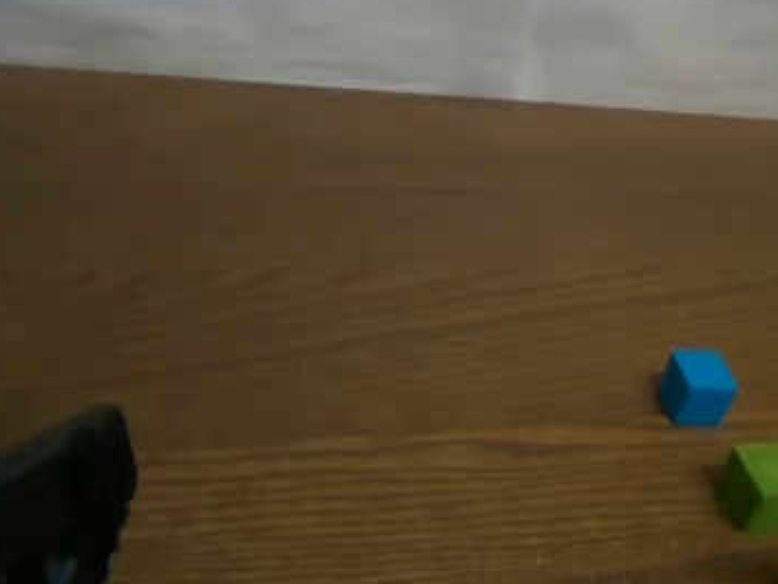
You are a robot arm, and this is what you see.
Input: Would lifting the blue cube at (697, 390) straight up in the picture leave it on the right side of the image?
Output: yes
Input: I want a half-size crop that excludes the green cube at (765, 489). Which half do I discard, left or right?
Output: right
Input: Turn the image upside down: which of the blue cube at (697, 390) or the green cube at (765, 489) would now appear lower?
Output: the blue cube
